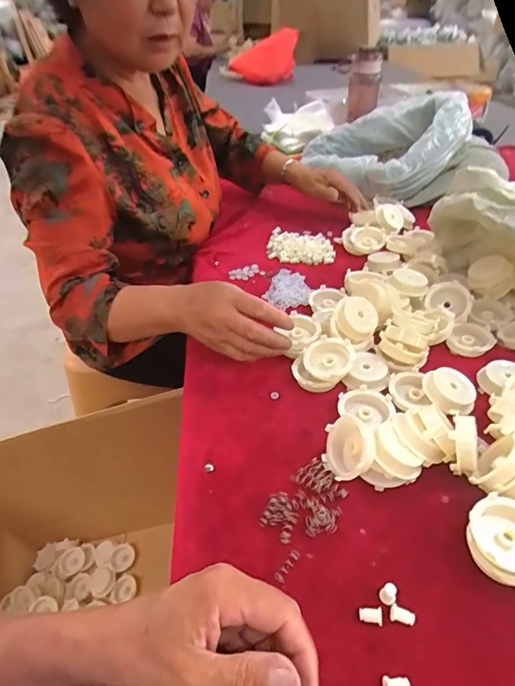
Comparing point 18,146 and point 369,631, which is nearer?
point 369,631

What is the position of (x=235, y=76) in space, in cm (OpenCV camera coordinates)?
(-11.8, -143.0, 229.9)

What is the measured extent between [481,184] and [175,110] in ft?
1.630

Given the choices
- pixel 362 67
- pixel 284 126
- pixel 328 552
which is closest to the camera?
pixel 328 552

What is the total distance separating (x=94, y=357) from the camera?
81.3 cm

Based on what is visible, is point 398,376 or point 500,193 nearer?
point 398,376

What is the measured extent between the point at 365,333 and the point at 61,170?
1.428 feet

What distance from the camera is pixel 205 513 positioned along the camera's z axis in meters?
0.378

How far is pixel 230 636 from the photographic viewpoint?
281 millimetres

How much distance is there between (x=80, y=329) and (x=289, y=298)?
0.968 feet

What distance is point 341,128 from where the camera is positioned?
39.53 inches

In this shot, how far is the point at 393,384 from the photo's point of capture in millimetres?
486

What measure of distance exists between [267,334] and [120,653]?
29.9cm

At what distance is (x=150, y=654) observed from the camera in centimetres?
24.2

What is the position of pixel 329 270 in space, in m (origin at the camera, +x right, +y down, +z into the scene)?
(0.120, -0.120, 0.710)

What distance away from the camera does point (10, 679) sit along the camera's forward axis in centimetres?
25.8

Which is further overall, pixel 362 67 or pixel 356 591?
pixel 362 67

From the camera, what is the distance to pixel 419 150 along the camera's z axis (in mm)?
832

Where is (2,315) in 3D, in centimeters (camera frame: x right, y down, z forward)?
(-101.2, -10.8, 169.7)

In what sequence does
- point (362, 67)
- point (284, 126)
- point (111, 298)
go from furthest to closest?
point (284, 126) > point (362, 67) > point (111, 298)

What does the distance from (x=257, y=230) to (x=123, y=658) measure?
27.61 inches

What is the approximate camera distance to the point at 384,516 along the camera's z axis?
0.378 meters

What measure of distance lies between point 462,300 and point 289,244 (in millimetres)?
300
